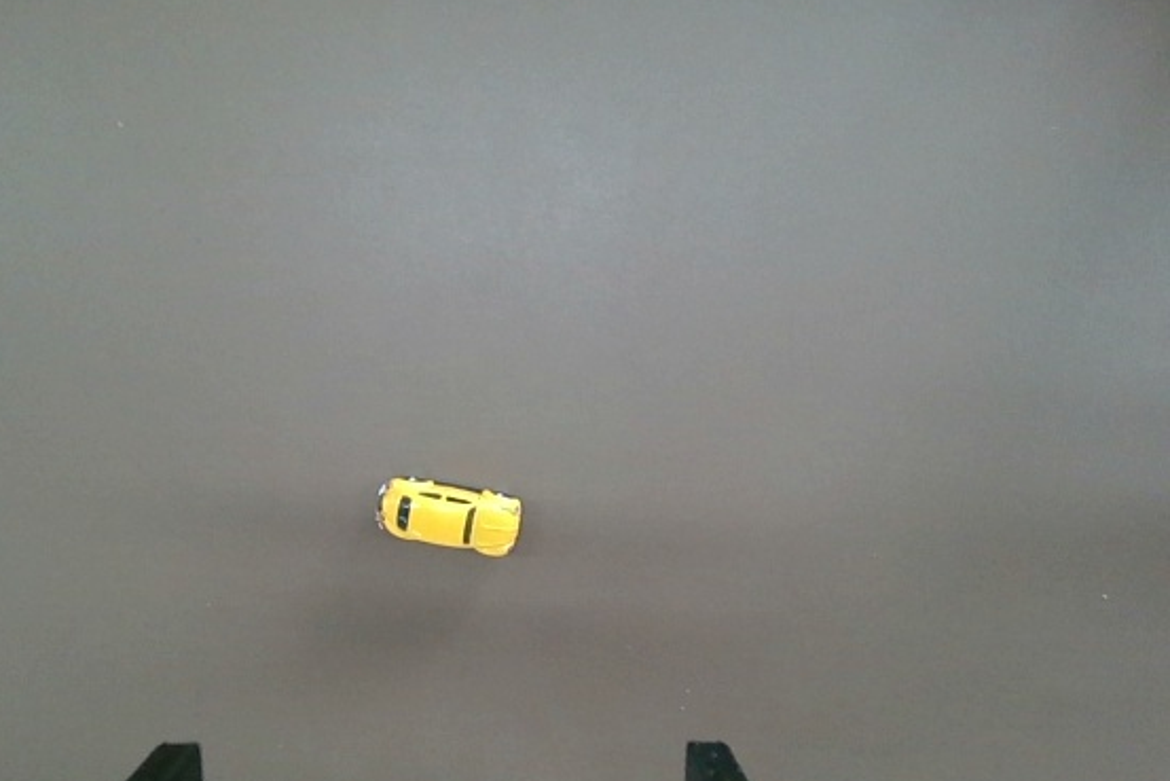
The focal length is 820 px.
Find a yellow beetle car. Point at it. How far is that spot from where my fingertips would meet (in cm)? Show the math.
Where the fingertips would meet: pixel (447, 759), depth ≈ 16.4 cm
Yellow beetle car: pixel (434, 513), depth ≈ 60.9 cm
Ahead = object depth - fingertip depth = 60.9 - 16.4 = 44.5 cm
Right of the fingertips ≈ -3.8 cm
Down from the fingertips ≈ -1.5 cm
Distance = √(ahead² + right² + down²) = √(44.5² + (-3.8)² + (-1.5)²) = 44.7 cm
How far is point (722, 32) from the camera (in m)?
0.59
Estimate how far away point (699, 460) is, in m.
0.64
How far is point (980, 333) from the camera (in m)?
0.62
